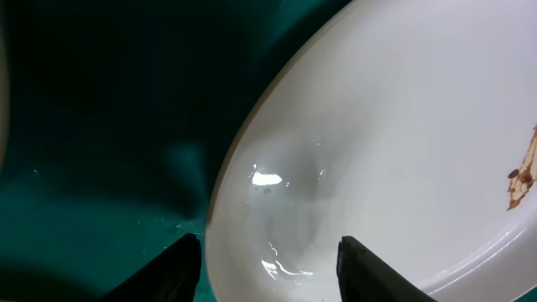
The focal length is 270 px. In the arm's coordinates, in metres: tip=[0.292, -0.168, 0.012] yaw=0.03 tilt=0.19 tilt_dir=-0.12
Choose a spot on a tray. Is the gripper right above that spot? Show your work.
Tray: pixel (110, 126)
Going straight down, the gripper lands at: (260, 220)
Gap right in the picture ~ -0.046 m
Gap up in the picture ~ 0.042 m
Picture right, in the arm's axes = (cos(yaw), sin(yaw)) = (cos(0.03), sin(0.03)) = (1.000, 0.030)
Picture up, in the arm's axes = (-sin(yaw), cos(yaw)) = (-0.030, 1.000)
Move = gap right * picture right + gap up * picture up = -0.046 * (1.000, 0.030) + 0.042 * (-0.030, 1.000) = (-0.047, 0.041) m
Target = tip + move = (0.292, -0.168) + (-0.047, 0.041) = (0.245, -0.127) m
Distance to move = sqrt((-0.047)**2 + 0.041**2) = 0.062 m
Lined up (within 0.02 m)? 0.062 >= 0.02, so no
